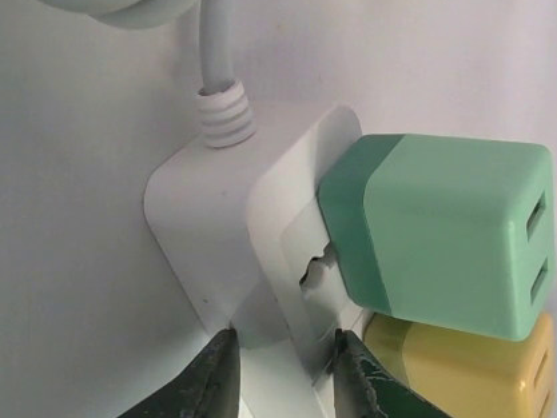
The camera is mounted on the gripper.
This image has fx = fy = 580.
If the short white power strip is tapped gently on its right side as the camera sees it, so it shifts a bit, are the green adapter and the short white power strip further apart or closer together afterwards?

further apart

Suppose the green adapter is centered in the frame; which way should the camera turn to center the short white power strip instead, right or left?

left

